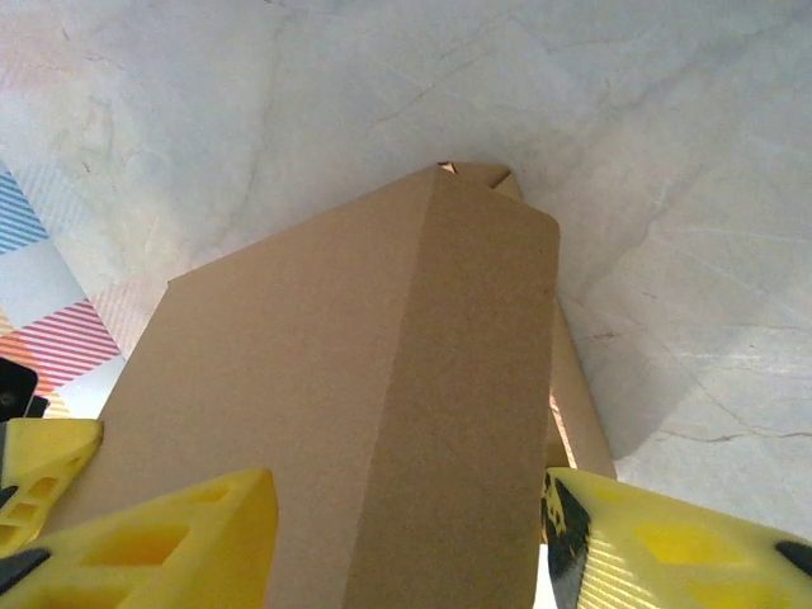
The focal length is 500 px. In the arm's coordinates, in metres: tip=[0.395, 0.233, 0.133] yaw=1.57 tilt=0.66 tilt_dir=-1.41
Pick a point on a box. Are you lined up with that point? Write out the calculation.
Box: pixel (382, 406)
Going straight down, the gripper lands at: (472, 421)
Error right in the image ≈ -0.017 m
Error up in the image ≈ 0.003 m
Image right, in the arm's axes = (cos(yaw), sin(yaw)) = (cos(1.57), sin(1.57)) = (0.001, 1.000)
Image up, in the arm's axes = (-sin(yaw), cos(yaw)) = (-1.000, 0.001)
Move = error right × image right + error up × image up = -0.017 × (0.001, 1.000) + 0.003 × (-1.000, 0.001) = (-0.003, -0.017) m
Target = tip + move = (0.395, 0.233) + (-0.003, -0.017) = (0.392, 0.216) m
Distance to move = √((-0.003)² + (-0.017)²) = 0.017 m
Lined up (within 0.02 m)? 0.017 < 0.02, so yes
